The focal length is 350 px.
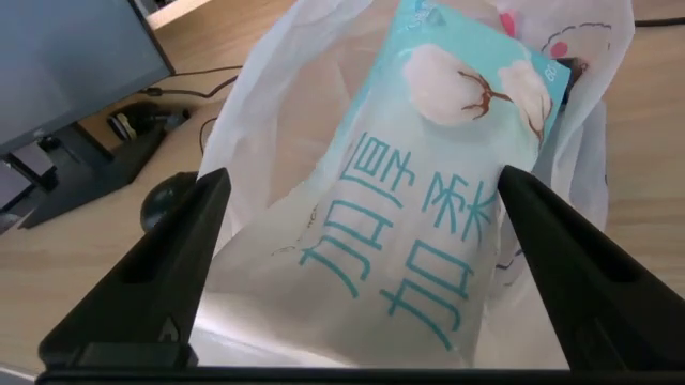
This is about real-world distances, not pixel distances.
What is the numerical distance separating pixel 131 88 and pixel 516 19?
49.1 centimetres

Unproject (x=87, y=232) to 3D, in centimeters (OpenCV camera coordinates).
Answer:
(-34.1, 5.1, 46.5)

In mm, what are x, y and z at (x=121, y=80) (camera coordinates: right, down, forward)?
(-313, -160, 491)

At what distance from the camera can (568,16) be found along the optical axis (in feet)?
0.790

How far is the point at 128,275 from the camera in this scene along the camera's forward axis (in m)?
0.079

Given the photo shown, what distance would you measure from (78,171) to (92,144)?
106mm

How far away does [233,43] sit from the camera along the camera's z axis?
55.3cm

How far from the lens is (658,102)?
9.04 inches

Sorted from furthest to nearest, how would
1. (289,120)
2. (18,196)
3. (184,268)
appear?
1. (18,196)
2. (289,120)
3. (184,268)

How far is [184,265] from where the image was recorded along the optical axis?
0.281 ft

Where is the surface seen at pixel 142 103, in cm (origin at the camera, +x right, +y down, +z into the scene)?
(-38.6, -17.6, 67.3)

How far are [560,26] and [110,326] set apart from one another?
0.304 m

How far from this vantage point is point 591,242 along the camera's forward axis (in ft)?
0.288

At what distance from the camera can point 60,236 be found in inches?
19.62

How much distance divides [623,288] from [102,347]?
104 mm

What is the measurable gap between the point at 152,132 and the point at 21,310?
35.1 cm

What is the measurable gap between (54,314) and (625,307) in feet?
1.499

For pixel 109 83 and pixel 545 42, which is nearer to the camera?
pixel 545 42

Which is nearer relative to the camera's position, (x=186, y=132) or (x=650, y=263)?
(x=650, y=263)

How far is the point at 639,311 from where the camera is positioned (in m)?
0.070

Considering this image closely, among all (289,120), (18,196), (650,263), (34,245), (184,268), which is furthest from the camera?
(18,196)

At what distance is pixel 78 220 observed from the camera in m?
0.513
